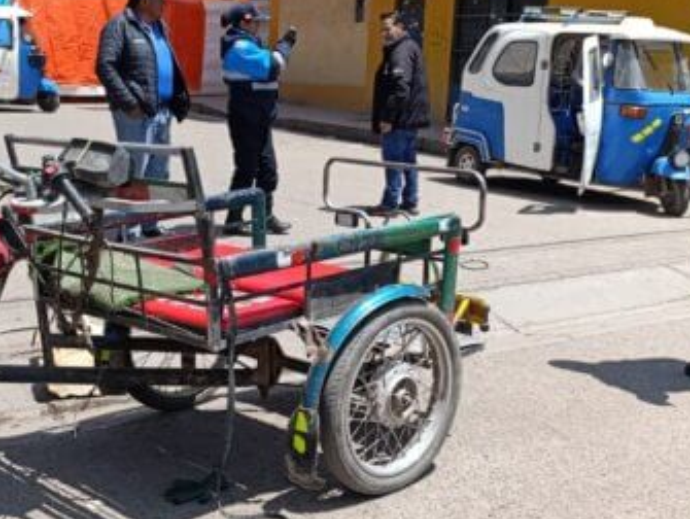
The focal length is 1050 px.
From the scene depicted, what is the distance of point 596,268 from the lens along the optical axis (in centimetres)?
815

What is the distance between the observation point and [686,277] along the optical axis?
26.5 feet

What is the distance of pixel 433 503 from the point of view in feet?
12.9

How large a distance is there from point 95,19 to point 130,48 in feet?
59.6

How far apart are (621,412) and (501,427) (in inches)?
26.5

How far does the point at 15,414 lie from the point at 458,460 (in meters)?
1.99

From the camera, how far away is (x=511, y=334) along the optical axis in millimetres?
6497

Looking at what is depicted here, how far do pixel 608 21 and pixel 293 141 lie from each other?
686 centimetres

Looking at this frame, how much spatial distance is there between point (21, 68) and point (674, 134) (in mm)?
13769

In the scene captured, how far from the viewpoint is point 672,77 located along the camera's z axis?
11.2 meters

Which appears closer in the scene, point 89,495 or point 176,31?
point 89,495

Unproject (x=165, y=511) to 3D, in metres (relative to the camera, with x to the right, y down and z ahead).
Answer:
(-0.64, 0.90, 3.72)

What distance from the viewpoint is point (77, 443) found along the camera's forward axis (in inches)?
170

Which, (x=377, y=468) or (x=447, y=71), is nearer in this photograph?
(x=377, y=468)

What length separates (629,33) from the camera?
10.9 metres

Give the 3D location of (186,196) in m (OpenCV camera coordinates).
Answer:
(-0.62, -0.24, 4.05)

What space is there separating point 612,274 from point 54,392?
4582 mm

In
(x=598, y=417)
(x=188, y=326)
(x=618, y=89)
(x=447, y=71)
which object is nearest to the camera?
(x=188, y=326)

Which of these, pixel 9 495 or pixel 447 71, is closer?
pixel 9 495

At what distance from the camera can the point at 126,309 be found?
12.1 feet

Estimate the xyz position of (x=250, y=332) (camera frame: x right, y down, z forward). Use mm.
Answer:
(-330, 253, 3623)

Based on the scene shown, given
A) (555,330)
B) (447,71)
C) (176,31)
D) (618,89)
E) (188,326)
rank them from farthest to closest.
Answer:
(176,31) → (447,71) → (618,89) → (555,330) → (188,326)

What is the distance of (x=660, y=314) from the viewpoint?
7159 millimetres
